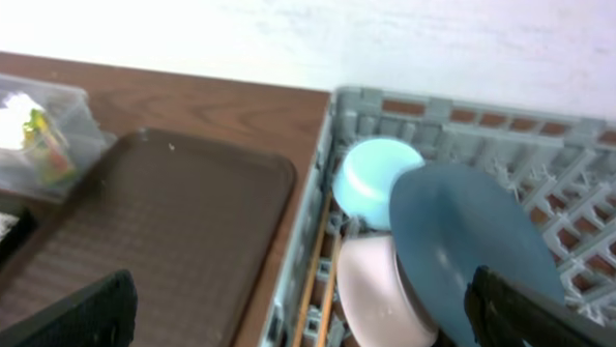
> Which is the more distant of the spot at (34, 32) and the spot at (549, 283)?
the spot at (34, 32)
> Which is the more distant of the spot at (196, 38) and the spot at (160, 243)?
the spot at (196, 38)
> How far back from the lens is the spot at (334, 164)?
~20.0 inches
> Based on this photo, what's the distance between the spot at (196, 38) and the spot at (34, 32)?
~14.7 inches
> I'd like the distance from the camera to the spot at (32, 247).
~16.6 inches
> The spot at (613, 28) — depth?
~18.4 inches
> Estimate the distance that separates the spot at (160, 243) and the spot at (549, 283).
~16.9 inches
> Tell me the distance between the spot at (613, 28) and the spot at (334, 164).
~16.4 inches
